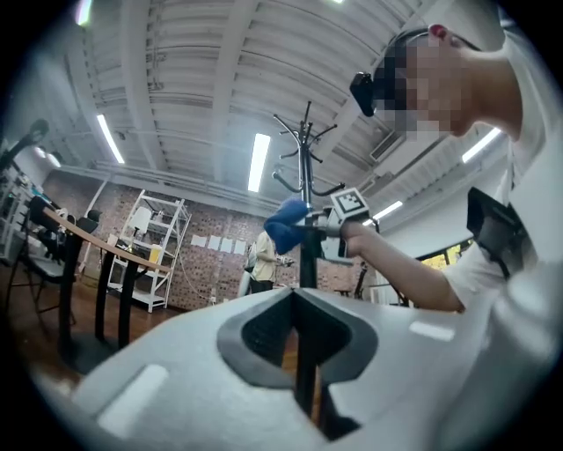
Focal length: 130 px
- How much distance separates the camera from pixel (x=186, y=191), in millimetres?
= 2622
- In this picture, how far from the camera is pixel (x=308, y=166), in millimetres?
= 529
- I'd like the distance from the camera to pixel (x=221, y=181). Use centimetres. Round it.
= 256
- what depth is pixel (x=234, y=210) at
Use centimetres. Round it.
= 290
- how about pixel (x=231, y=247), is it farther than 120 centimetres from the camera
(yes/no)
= Yes.
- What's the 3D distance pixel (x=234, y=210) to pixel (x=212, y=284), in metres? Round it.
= 1.62
